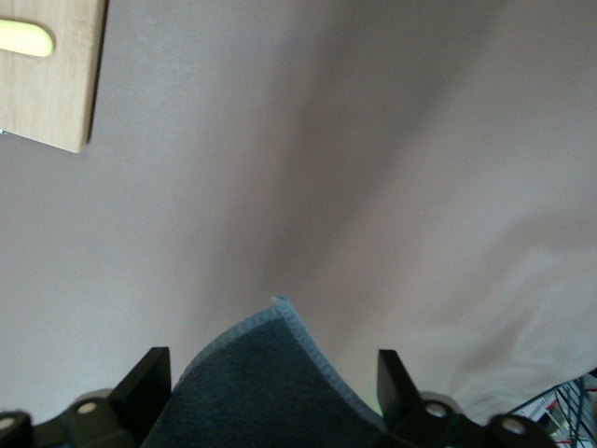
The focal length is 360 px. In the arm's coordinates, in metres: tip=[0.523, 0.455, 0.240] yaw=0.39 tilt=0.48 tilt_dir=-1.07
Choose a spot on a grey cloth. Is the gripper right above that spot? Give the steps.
Grey cloth: at (262, 387)
Spot straight below the gripper: (272, 152)
Error right in the image ≈ -0.006 m
Error up in the image ≈ 0.018 m, ignoring height (the point only appears below the landing spot because of the viewpoint)
Image right, in the arm's axes = (cos(yaw), sin(yaw)) = (cos(0.39), sin(0.39)) = (0.925, 0.380)
Image up, in the arm's axes = (-sin(yaw), cos(yaw)) = (-0.380, 0.925)
Move = error right * image right + error up * image up = -0.006 * (0.925, 0.380) + 0.018 * (-0.380, 0.925) = (-0.012, 0.014) m
Target = tip + move = (0.523, 0.455) + (-0.012, 0.014) = (0.511, 0.469) m
Distance to move = sqrt((-0.012)^2 + 0.014^2) = 0.018 m
Lined up (within 0.02 m)? 0.018 < 0.02, so yes
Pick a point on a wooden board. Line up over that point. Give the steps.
Wooden board: at (47, 92)
Spot straight below the gripper: (272, 152)
Error right in the image ≈ -0.187 m
Error up in the image ≈ 0.068 m
Image right, in the arm's axes = (cos(yaw), sin(yaw)) = (cos(0.39), sin(0.39)) = (0.925, 0.380)
Image up, in the arm's axes = (-sin(yaw), cos(yaw)) = (-0.380, 0.925)
Move = error right * image right + error up * image up = -0.187 * (0.925, 0.380) + 0.068 * (-0.380, 0.925) = (-0.199, -0.008) m
Target = tip + move = (0.523, 0.455) + (-0.199, -0.008) = (0.324, 0.447) m
Distance to move = sqrt((-0.199)^2 + (-0.008)^2) = 0.199 m
Lined up before moving (within 0.02 m)? 0.199 >= 0.02, so no
